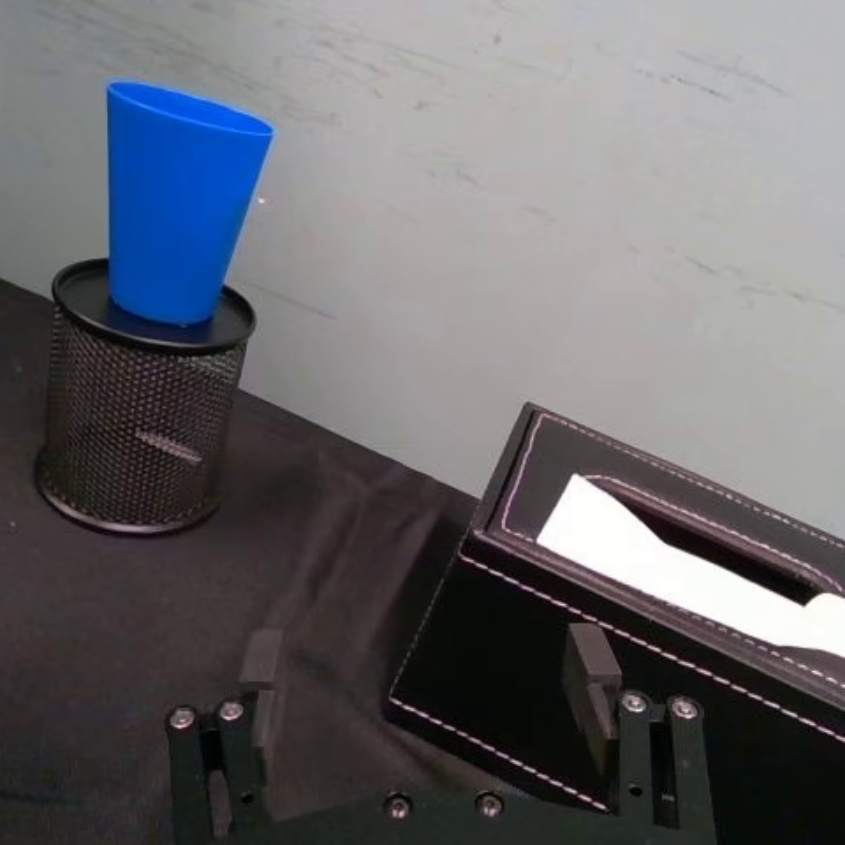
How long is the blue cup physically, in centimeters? 9.4cm
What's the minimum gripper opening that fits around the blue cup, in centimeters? 5.0cm
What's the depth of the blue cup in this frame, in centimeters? 24.4cm
